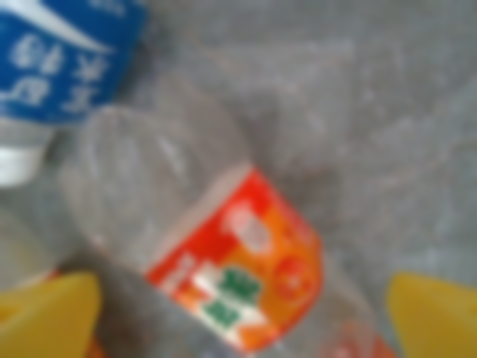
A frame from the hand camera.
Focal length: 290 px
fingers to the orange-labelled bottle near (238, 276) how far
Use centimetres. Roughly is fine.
Distance is 1 centimeter.
